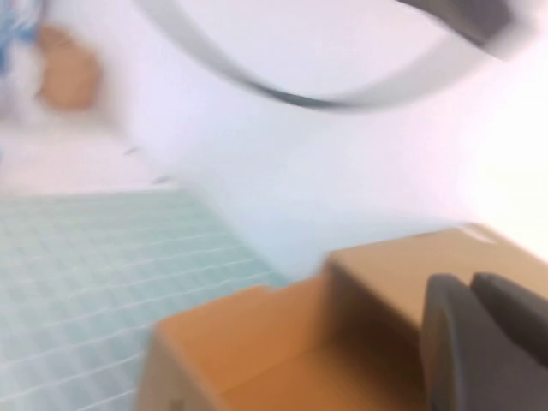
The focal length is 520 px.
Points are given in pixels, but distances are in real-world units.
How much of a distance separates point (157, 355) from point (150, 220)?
0.406m

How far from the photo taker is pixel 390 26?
0.607 meters

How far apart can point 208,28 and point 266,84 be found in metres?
0.151

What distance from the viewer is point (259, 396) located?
487 millimetres

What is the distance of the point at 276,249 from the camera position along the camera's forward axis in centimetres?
77.2

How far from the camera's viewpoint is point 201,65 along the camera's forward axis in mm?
834

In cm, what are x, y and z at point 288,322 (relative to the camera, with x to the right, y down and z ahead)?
(2.0, 10.8, 50.1)

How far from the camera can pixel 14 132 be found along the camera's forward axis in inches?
35.65

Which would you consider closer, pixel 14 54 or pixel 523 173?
pixel 523 173

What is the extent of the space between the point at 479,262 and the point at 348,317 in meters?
0.151

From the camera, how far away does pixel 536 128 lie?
520 mm

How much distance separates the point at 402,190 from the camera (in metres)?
0.626

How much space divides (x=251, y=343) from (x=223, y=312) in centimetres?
6.6

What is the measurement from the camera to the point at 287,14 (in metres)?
0.703

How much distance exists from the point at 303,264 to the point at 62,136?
513 millimetres

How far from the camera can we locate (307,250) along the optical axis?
0.733 m

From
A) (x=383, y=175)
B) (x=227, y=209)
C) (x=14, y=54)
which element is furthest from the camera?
(x=14, y=54)

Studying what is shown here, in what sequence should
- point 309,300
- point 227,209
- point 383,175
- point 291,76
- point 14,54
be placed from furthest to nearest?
1. point 14,54
2. point 227,209
3. point 291,76
4. point 383,175
5. point 309,300

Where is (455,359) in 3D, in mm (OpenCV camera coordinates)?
(22, 18, 62)

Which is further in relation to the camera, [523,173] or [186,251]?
[186,251]

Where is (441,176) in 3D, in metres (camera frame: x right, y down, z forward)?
(0.198, -0.040, 0.592)

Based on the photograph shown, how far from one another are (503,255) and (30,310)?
1.583ft

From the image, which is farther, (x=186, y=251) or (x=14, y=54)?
(x=14, y=54)
